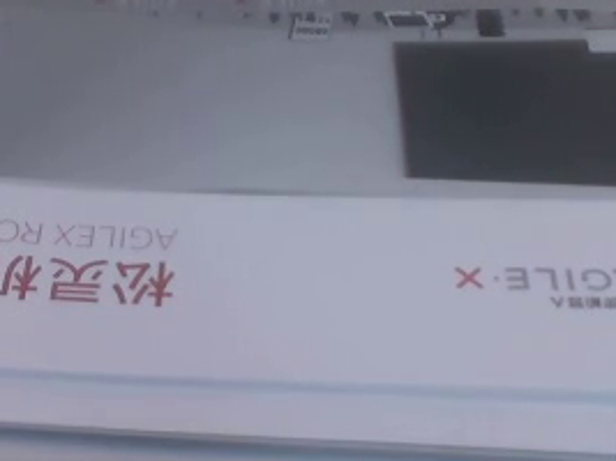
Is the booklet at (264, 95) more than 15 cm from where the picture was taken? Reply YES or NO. YES.
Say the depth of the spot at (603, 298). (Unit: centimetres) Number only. 28.0
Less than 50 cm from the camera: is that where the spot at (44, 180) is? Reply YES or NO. YES.
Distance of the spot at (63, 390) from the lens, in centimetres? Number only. 25.8
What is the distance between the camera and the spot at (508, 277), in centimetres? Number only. 28.3
